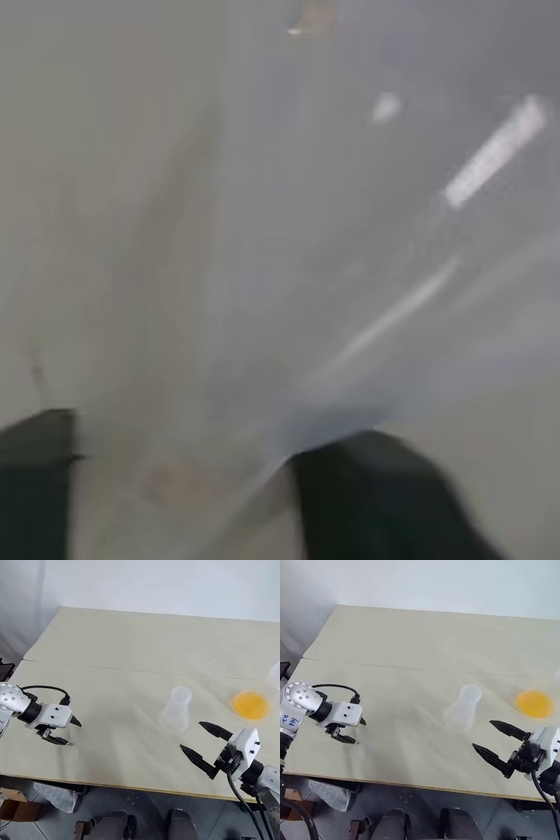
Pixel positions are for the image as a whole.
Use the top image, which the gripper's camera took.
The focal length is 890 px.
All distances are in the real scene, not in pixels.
The point at (295, 462) lies at a distance from the point at (104, 246) of about 3.0cm.
Taking depth into account, the point at (26, 239) and the point at (34, 313) are 0.8cm apart.
The point at (295, 462) appears at a camera distance of 9.0cm.
Measured from the camera, the point at (34, 313) is 9.4cm away.
The point at (26, 239) appears at a camera distance of 9.3cm.
